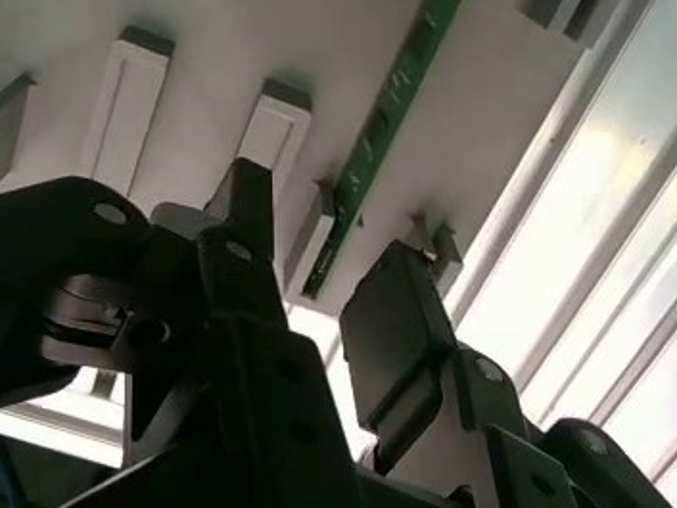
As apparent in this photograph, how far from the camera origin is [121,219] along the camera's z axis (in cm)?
11.5

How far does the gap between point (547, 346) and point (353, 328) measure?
0.175 metres

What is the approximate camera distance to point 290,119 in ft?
0.788

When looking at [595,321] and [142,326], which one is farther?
[595,321]

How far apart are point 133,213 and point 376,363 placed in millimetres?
52

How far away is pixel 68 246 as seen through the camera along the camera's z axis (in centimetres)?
10.0

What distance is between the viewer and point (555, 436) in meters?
0.122

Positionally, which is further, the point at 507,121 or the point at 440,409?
the point at 507,121

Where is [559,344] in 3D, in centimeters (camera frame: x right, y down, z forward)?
(8.7, 3.6, 30.8)

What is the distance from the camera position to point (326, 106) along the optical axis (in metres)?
0.248

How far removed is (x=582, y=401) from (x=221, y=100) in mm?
193

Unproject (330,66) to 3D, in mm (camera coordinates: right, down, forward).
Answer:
(-3, -59, 242)

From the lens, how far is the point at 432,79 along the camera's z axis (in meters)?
0.246

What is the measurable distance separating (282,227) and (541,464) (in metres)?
0.175

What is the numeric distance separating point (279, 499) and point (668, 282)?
25.9 centimetres

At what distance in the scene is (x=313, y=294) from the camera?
258mm

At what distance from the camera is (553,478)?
9.8 cm

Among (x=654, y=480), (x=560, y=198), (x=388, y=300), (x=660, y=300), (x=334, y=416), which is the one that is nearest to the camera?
(x=334, y=416)

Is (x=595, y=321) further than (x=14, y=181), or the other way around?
(x=595, y=321)

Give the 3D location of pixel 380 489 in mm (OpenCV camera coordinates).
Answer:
(5, 28, 90)

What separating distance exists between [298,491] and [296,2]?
0.187 m

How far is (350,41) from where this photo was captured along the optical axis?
23.9 cm

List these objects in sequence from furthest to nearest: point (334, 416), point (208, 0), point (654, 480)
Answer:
1. point (654, 480)
2. point (208, 0)
3. point (334, 416)
